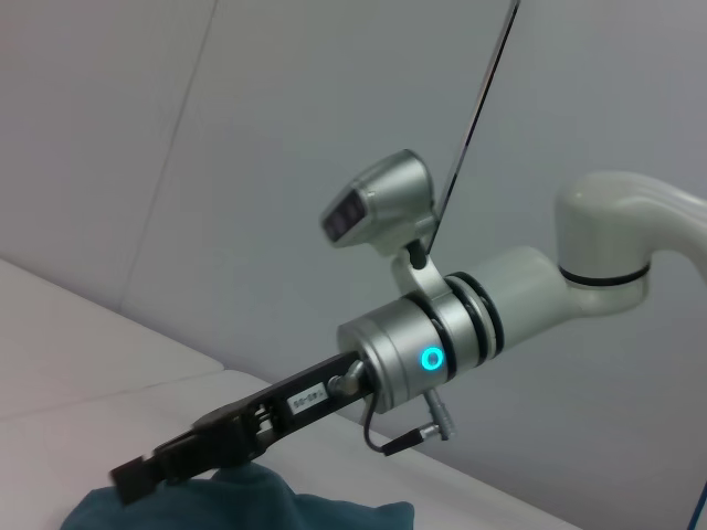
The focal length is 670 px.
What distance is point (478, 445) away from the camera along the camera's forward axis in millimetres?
775

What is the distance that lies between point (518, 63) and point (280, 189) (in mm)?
319

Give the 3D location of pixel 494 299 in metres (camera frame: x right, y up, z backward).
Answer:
(0.094, -0.019, -0.429)

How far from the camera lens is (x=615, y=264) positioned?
0.427 meters

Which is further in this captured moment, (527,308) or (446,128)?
(446,128)

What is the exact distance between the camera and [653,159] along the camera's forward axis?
0.703 metres

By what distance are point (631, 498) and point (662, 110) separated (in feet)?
1.340

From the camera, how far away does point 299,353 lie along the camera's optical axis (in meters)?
0.847

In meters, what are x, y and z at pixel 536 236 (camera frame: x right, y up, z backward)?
(0.209, 0.037, -0.743)

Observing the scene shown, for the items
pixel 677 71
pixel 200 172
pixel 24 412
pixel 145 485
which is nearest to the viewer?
pixel 145 485

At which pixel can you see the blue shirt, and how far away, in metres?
(232, 505), 0.448 metres

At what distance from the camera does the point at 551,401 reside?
745mm

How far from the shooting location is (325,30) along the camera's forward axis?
2.722ft

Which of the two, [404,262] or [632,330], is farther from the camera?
[632,330]

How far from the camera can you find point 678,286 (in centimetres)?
70.1

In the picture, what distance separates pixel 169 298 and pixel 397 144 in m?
0.371

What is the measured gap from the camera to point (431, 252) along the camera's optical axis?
2.573ft

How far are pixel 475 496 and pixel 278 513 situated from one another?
1.086ft
